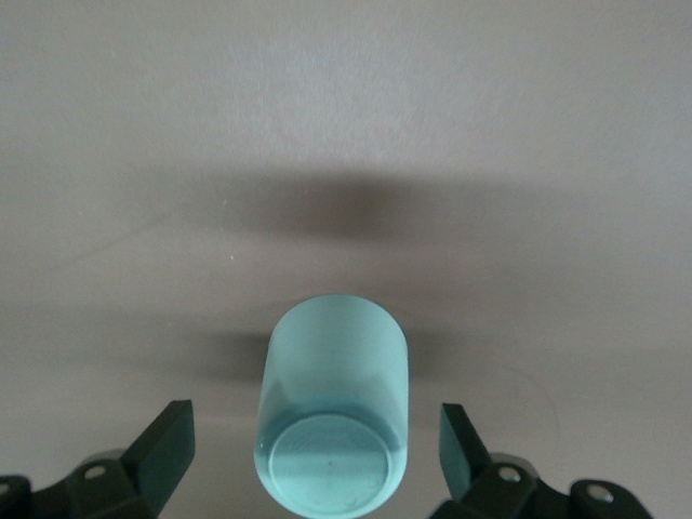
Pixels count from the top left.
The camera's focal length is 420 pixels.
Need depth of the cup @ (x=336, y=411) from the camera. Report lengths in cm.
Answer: 14 cm
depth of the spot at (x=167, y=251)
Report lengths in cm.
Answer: 21 cm
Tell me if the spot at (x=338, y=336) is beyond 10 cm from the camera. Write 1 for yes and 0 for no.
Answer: 1
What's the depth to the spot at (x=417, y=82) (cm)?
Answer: 19 cm
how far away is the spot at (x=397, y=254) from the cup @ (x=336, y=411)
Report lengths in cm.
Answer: 9 cm
